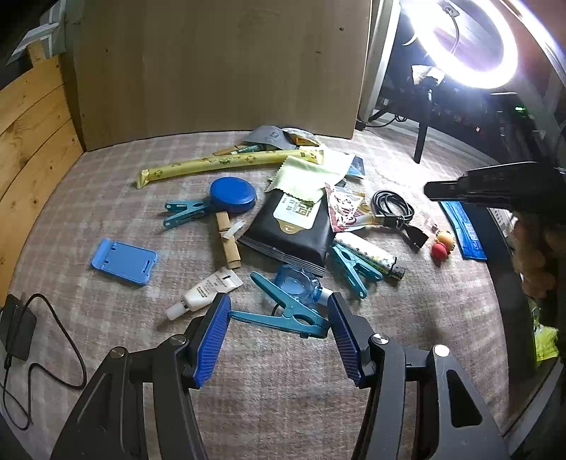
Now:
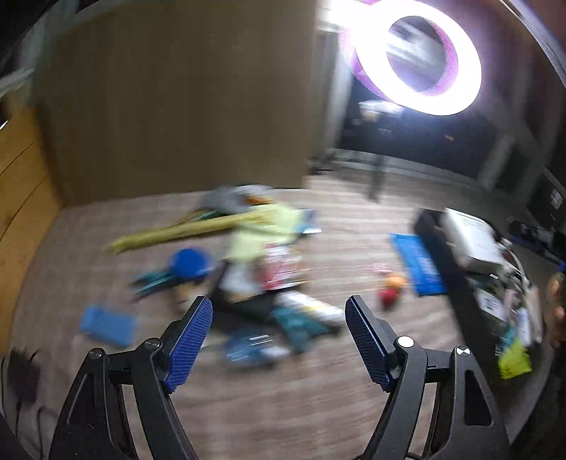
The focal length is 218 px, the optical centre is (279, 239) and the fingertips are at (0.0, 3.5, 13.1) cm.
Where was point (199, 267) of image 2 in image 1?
[240, 196]
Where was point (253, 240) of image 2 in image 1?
[301, 177]
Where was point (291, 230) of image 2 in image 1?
[346, 172]
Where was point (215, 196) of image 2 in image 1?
[259, 134]
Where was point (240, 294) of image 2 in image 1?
[286, 227]
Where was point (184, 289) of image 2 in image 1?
[223, 218]
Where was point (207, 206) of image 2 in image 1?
[250, 142]
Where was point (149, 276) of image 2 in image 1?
[180, 206]
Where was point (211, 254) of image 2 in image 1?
[254, 185]
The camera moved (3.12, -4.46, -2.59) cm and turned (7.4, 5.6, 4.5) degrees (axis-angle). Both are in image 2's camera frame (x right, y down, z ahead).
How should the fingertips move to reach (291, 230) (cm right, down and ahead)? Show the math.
Match in image 1: (346, 172)
Lens distortion: too large to triangulate
Depth by eye ≈ 30.5 cm
Right of the camera = (x - centre x) · depth / focal length = (291 - 279) · 30.5 / 218 = 1.7 cm
Down from the camera = (y - centre y) · depth / focal length = (230 - 239) · 30.5 / 218 = -1.3 cm
From the fingertips = (right, down, depth) - fingertips = (1.7, -1.3, 30.5) - (0.0, 3.5, 13.1) = (1.7, -4.8, 17.4) cm
Would the fingertips close on that exact spot? no
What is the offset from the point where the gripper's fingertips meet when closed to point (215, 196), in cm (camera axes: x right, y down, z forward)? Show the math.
Match in image 1: (259, 134)
Lens distortion: too large to triangulate
Depth by eye ≈ 33.0 cm
Right of the camera ≈ -10.0 cm
Down from the camera ≈ -6.8 cm
From the fingertips = (right, down, depth) - fingertips = (-10.0, -6.8, 33.0) - (0.0, 3.5, 13.1) = (-10.0, -10.3, 19.9) cm
Would the fingertips close on that exact spot? no
